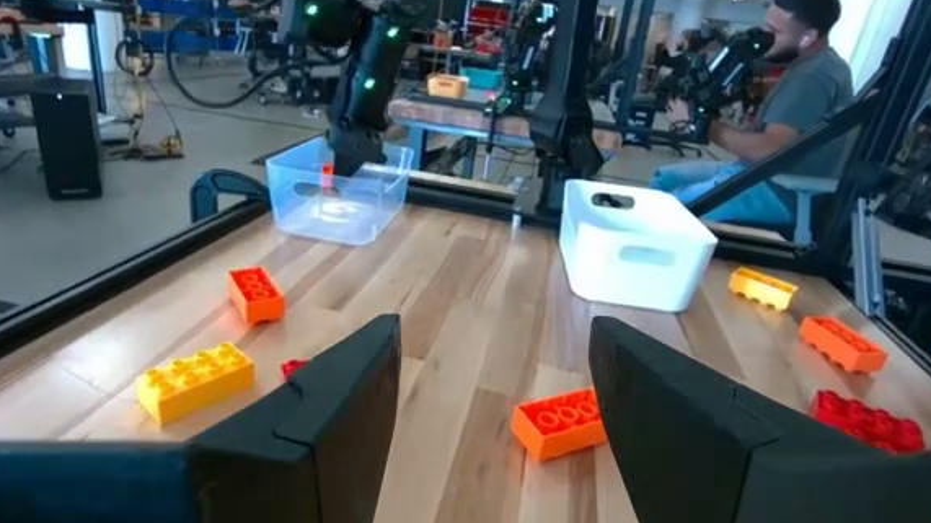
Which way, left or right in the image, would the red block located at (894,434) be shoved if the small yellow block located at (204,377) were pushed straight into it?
right
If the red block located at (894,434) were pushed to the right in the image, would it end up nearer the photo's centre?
no
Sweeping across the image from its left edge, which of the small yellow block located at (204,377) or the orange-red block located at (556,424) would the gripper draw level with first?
the small yellow block
